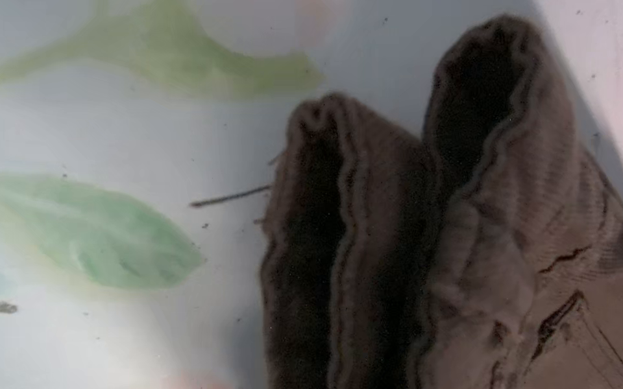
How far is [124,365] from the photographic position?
134mm

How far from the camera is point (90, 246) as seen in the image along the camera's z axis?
0.407ft

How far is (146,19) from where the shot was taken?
11.5 centimetres

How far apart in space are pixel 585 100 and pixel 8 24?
16.2 cm

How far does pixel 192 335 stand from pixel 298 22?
90mm

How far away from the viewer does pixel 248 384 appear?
0.15 meters

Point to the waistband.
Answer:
(530, 71)

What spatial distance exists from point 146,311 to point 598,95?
0.528ft

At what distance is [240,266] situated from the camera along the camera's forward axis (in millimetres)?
134

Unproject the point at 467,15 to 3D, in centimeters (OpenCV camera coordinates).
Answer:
(4.5, -4.7, 13.0)

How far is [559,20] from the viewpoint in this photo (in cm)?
13.6

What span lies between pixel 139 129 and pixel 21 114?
2.5cm

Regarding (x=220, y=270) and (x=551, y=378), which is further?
(x=551, y=378)

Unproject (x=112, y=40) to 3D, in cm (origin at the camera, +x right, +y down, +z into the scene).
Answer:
(-4.5, -3.2, 11.4)

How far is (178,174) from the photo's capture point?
0.12 metres

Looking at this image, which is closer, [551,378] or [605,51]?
[605,51]

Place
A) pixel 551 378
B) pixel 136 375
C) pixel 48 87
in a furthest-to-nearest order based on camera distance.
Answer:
pixel 551 378
pixel 136 375
pixel 48 87

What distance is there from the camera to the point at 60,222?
12.1cm
